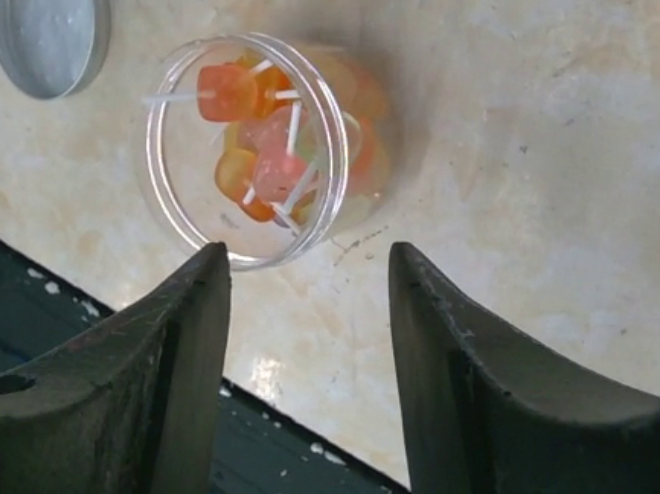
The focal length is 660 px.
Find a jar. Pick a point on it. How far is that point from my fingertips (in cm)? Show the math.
Where the fingertips would meet: at (309, 253), depth ≈ 14.9 cm
Jar: at (337, 145), depth ≈ 21.5 cm
Ahead = object depth − fingertip depth = 21.5 − 14.9 = 6.6 cm
Right of the fingertips ≈ 0.7 cm
Down from the fingertips ≈ -2.6 cm
Straight-line distance = √(ahead² + right² + down²) = √(6.6² + 0.7² + (-2.6)²) = 7.1 cm
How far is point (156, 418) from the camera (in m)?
0.074
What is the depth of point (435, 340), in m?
0.090
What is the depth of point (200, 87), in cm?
23.1
